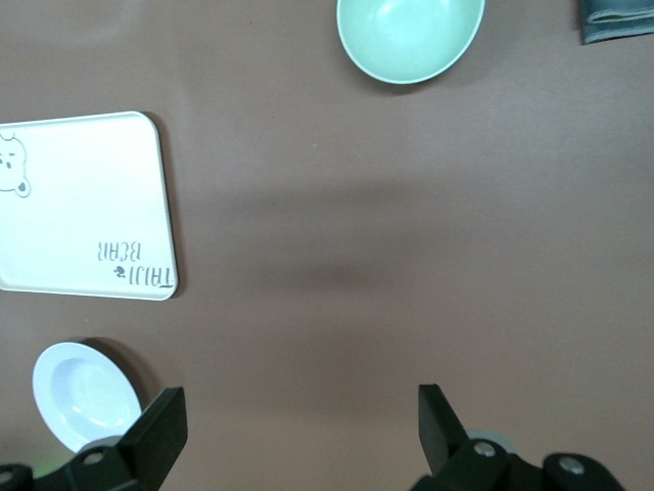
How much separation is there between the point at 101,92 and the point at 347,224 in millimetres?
388

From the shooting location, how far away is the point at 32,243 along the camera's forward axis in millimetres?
637

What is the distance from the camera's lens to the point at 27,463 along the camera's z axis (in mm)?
785

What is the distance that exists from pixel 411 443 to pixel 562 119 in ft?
1.41

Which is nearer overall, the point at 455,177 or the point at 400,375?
the point at 455,177

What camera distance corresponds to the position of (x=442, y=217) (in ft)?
1.47

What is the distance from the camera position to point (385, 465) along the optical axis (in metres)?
0.54

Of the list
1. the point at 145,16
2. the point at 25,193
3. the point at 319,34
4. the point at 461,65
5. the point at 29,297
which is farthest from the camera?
the point at 29,297

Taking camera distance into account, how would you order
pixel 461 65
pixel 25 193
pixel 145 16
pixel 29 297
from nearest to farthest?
pixel 461 65 → pixel 145 16 → pixel 25 193 → pixel 29 297

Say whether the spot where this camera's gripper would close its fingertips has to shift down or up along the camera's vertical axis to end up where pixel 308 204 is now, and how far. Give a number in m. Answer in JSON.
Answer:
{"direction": "up", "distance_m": 0.113}

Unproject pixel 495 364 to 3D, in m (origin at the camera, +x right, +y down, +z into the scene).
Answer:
(0.197, 0.140, 0.468)

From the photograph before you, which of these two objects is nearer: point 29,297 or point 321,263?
point 321,263

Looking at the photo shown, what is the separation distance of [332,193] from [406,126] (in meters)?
0.11

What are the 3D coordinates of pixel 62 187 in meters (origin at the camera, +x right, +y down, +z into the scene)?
(-0.403, -0.090, 0.593)

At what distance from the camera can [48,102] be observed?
0.57m

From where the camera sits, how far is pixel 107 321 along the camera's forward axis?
0.63 metres

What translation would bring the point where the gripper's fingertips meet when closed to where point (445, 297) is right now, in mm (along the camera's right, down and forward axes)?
(147, -1, 303)

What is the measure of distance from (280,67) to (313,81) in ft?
0.14

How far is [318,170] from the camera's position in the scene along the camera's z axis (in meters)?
0.48

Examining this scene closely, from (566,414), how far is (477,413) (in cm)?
9.8

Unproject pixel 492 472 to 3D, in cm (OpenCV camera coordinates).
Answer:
(3.9, 5.4, 9.5)

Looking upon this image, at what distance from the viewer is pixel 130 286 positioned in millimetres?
599

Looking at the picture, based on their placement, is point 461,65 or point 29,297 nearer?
point 461,65

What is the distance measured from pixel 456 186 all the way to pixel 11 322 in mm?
785

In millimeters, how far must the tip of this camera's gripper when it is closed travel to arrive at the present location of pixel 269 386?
436

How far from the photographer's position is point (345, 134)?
458 mm

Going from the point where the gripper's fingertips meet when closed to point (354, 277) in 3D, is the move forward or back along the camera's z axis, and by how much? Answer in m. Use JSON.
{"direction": "forward", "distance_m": 0.331}
